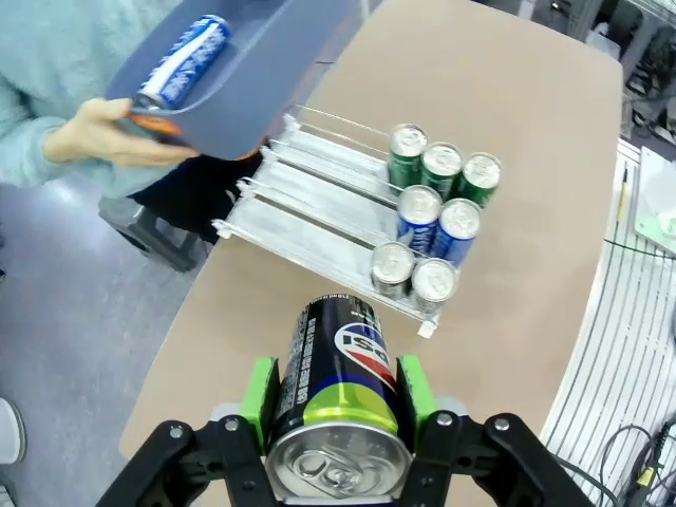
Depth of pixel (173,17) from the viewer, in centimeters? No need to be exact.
41 cm
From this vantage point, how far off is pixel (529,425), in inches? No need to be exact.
19 in
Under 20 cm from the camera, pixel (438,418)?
yes
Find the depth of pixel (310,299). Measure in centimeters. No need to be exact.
57 cm
